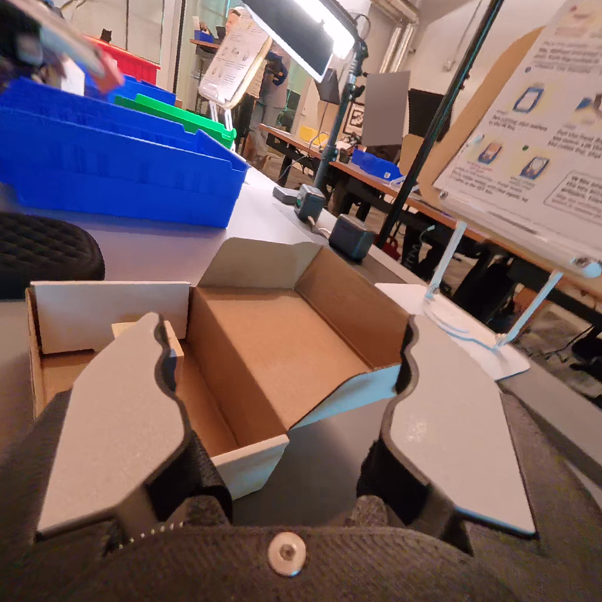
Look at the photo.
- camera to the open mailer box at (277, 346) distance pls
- Looks like 23.3 cm.
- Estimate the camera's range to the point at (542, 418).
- Around 38.3 cm.
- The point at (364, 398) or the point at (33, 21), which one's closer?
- The point at (364, 398) is the nearer one.
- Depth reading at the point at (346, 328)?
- Roughly 27.7 cm from the viewpoint.
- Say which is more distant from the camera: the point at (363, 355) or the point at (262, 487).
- Probably the point at (363, 355).
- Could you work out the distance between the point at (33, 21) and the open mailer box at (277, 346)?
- About 38.4 cm.
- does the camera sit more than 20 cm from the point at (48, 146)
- yes
